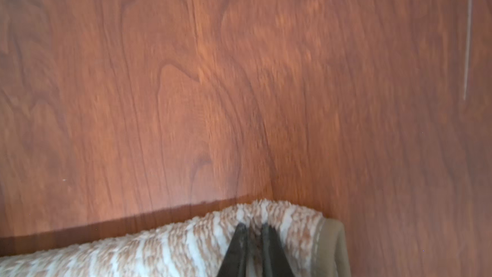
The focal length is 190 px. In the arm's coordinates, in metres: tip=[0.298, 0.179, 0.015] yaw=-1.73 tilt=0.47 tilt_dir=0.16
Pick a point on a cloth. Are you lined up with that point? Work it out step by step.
Cloth: pixel (141, 259)
Where the gripper would land: (261, 229)
Gap right in the image ≈ -0.062 m
Gap up in the image ≈ -0.016 m
Image right, in the arm's axes = (cos(yaw), sin(yaw)) = (cos(-1.73), sin(-1.73)) = (-0.159, -0.987)
Image up, in the arm's axes = (-sin(yaw), cos(yaw)) = (0.987, -0.159)
Move = gap right * image right + gap up * image up = -0.062 * (-0.159, -0.987) + (-0.016) * (0.987, -0.159) = (-0.006, 0.064) m
New position = tip + move = (0.298, 0.179) + (-0.006, 0.064) = (0.292, 0.243) m
Length of the move = sqrt((-0.006)^2 + 0.064^2) = 0.064 m
Lined up (within 0.02 m)? 0.064 >= 0.02, so no
